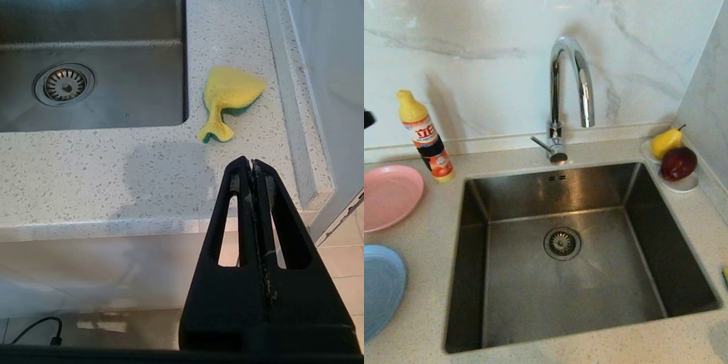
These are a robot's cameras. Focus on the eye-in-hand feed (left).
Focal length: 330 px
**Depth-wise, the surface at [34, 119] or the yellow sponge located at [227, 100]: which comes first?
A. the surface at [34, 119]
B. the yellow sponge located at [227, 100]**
B. the yellow sponge located at [227, 100]

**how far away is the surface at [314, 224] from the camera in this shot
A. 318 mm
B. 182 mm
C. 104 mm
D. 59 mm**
A. 318 mm

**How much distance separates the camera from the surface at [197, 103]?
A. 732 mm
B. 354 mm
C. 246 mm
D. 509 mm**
B. 354 mm

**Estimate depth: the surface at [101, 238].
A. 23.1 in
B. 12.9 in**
B. 12.9 in

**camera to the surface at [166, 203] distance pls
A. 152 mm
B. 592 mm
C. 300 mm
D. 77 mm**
C. 300 mm

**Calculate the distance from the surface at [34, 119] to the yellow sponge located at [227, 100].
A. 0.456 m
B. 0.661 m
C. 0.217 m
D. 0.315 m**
A. 0.456 m

